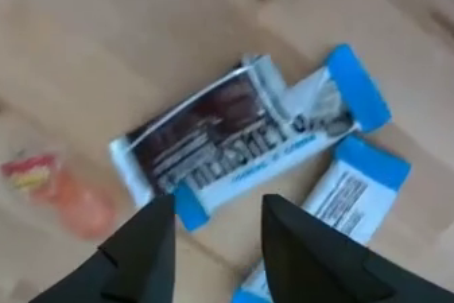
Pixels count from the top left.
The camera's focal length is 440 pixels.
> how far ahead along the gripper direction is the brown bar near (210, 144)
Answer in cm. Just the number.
6.4
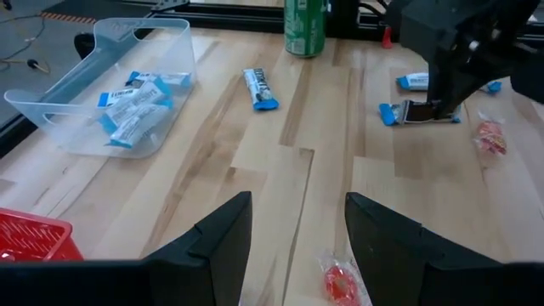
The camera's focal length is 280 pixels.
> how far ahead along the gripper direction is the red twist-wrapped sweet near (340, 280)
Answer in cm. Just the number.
7.3
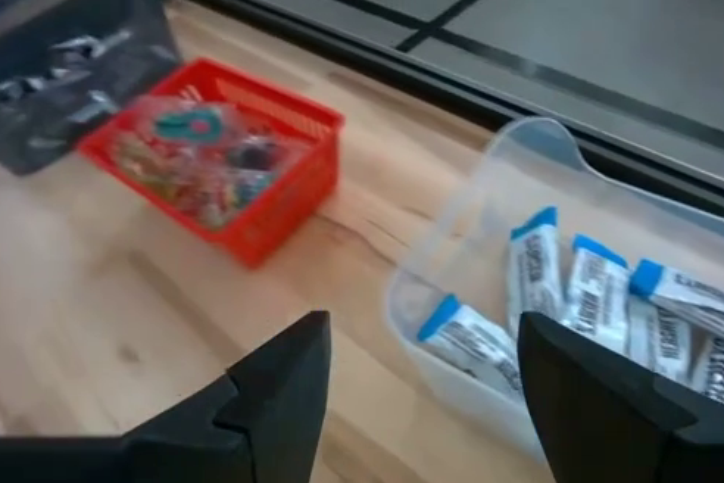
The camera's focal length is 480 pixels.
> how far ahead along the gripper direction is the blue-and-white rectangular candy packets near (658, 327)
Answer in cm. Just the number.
10.8
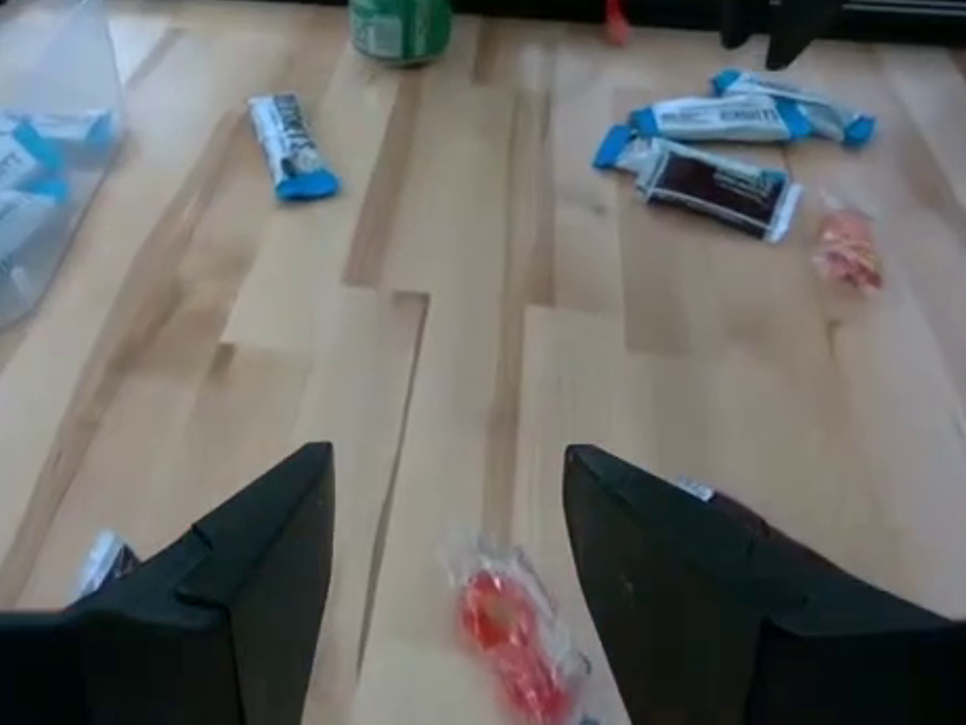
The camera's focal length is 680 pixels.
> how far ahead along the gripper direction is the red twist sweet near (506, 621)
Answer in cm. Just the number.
7.8
